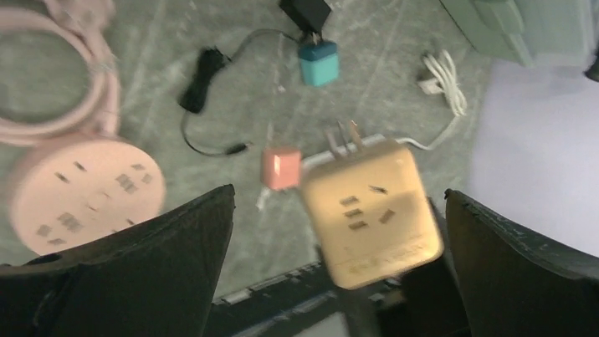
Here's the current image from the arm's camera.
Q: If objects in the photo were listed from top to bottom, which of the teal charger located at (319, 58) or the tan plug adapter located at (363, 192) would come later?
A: the tan plug adapter
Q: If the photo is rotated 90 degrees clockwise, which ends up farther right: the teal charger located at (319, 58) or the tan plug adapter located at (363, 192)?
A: the teal charger
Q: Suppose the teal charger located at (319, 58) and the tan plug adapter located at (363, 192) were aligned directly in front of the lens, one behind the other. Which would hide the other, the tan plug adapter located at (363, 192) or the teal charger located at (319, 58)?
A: the tan plug adapter
